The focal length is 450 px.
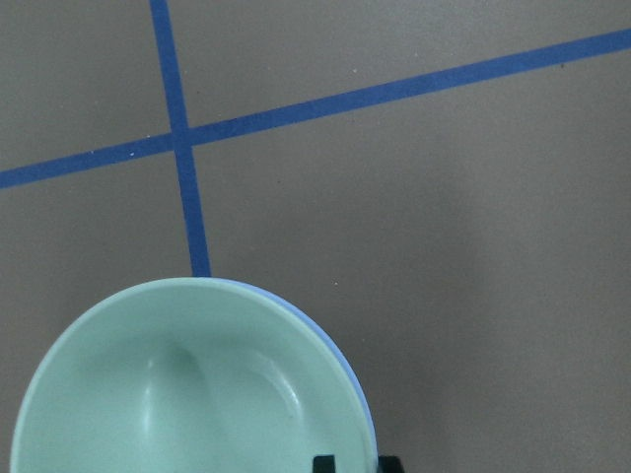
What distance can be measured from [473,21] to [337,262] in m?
0.142

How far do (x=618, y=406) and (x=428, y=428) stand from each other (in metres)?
0.087

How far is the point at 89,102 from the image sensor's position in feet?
0.837

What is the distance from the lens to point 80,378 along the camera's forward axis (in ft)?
0.610

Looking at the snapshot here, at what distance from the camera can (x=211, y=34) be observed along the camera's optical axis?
250 mm

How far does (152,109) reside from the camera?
0.250 metres

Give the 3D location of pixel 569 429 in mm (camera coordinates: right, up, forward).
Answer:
(117, -90, 209)

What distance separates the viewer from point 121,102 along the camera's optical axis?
253 millimetres

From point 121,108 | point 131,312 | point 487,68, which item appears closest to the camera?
point 131,312

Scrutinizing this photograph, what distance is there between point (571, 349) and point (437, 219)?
3.40 inches

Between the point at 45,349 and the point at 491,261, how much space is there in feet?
0.778

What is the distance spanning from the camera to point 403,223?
228 millimetres

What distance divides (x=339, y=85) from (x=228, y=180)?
0.253 feet

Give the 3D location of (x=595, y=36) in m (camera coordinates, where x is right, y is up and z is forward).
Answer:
(0.139, 0.099, 0.225)

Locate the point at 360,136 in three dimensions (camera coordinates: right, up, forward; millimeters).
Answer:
(23, 51, 235)

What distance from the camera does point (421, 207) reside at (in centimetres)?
22.7

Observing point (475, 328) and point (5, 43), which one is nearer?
point (475, 328)

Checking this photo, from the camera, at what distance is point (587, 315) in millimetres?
213

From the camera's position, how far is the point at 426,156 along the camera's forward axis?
230mm

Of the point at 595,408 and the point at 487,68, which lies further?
the point at 487,68

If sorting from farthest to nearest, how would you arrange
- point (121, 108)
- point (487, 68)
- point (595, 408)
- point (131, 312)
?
point (121, 108) → point (487, 68) → point (595, 408) → point (131, 312)

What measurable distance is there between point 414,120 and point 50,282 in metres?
0.213

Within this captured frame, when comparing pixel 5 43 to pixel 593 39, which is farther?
pixel 5 43
